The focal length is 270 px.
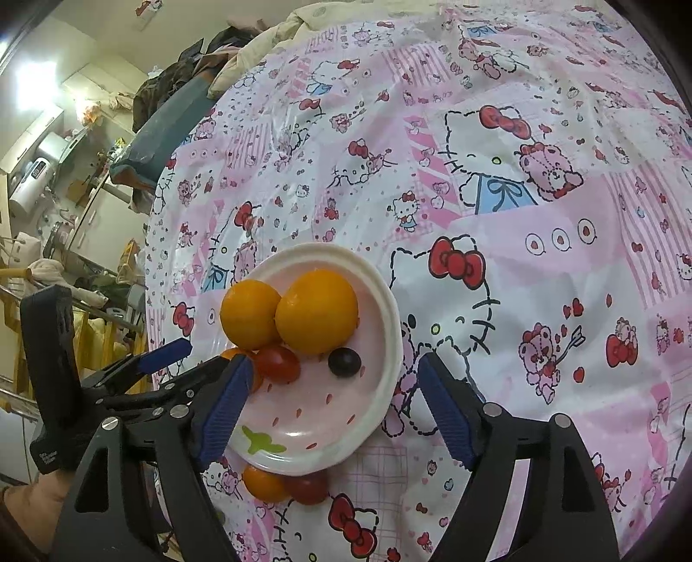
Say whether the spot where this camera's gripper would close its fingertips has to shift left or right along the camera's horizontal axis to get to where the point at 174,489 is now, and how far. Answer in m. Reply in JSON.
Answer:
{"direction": "left", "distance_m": 0.039}

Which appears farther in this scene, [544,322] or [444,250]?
[444,250]

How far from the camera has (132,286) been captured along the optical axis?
1.59 m

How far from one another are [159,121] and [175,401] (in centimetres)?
60.5

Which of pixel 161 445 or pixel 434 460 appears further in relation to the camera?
pixel 434 460

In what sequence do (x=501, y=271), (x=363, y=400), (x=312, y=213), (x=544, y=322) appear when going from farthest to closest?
(x=312, y=213)
(x=363, y=400)
(x=501, y=271)
(x=544, y=322)

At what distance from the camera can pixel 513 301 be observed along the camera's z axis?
0.14 m

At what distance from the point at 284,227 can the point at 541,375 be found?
26.7 cm

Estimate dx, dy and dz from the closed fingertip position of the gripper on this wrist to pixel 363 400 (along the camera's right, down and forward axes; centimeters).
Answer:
(1.8, 4.2, 4.5)

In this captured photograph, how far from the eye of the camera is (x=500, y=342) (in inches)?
5.38

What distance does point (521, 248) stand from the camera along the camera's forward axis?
0.469ft

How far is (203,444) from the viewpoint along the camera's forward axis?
0.06 metres

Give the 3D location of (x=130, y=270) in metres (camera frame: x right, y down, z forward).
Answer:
(-1.538, -0.128, 1.573)

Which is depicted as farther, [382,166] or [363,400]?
[382,166]

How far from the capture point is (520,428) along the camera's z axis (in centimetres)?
6.0

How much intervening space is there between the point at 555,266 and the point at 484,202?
2.80 inches

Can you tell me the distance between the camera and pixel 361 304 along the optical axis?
0.20 meters

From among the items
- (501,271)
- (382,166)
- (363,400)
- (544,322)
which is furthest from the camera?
(382,166)

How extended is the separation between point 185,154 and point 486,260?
521 millimetres

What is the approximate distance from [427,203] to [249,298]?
164 mm

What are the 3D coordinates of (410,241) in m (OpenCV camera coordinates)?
(0.057, -0.035, 0.196)

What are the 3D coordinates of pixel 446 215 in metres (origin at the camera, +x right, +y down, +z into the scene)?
(0.084, -0.055, 0.184)

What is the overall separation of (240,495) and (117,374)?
16.3 centimetres

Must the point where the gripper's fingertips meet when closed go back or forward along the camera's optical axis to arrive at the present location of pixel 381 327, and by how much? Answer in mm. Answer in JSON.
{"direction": "forward", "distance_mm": 53}

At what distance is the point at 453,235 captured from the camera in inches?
6.86

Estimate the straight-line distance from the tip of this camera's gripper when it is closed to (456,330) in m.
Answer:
0.08

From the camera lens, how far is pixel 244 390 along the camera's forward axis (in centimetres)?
10.3
